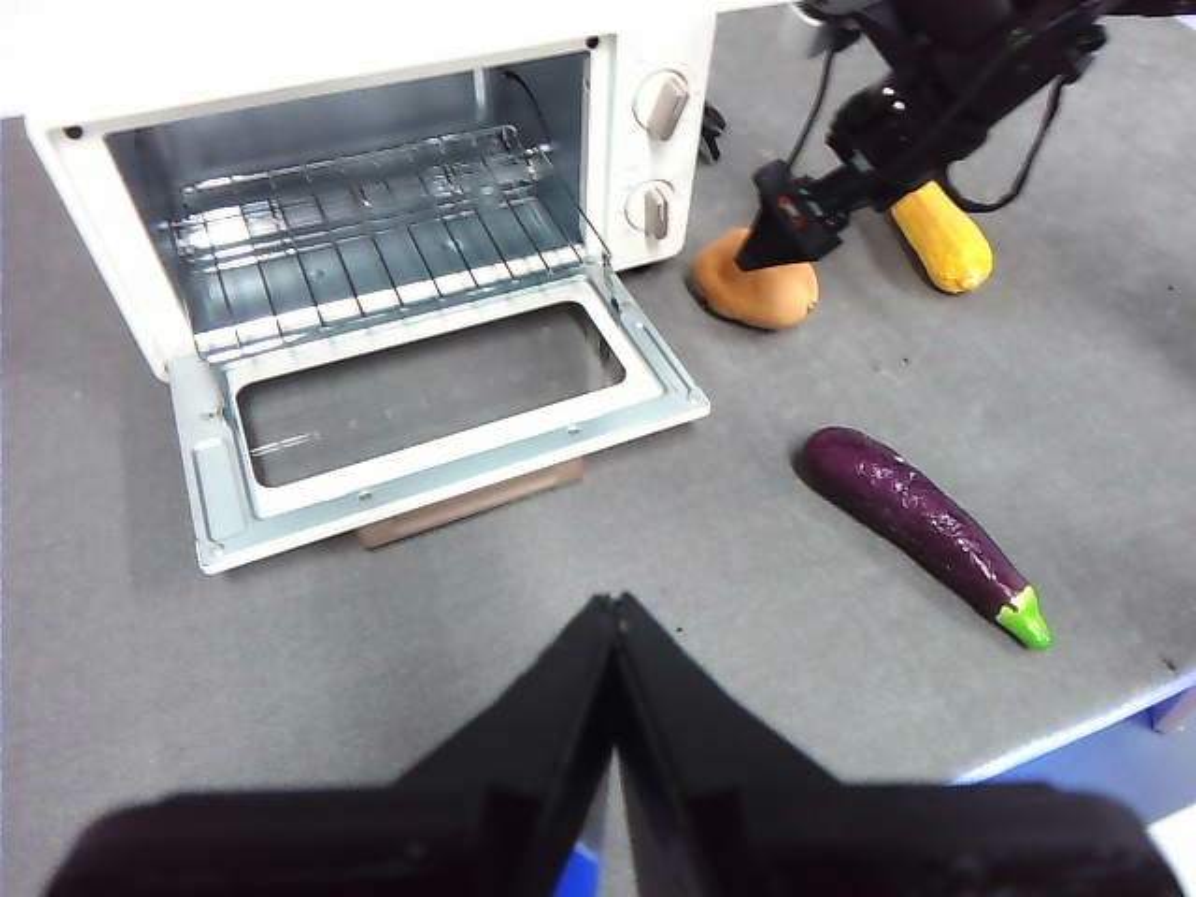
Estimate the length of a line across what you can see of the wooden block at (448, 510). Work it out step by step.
Actual size ≈ 13.7 cm
Endpoints: (361, 539), (581, 468)
Size in pixels = sqrt((581 - 361)^2 + (539 - 468)^2) = 231 px
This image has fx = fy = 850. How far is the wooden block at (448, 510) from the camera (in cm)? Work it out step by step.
Distance = focal length * actual size / size in pixels = 850 * 13.7 / 231 = 50.4 cm
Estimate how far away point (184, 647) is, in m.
0.45
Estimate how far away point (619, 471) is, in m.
0.53
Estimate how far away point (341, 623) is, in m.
0.46
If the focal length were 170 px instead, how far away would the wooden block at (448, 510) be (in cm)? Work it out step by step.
Distance = focal length * actual size / size in pixels = 170 * 13.7 / 231 = 10.1 cm
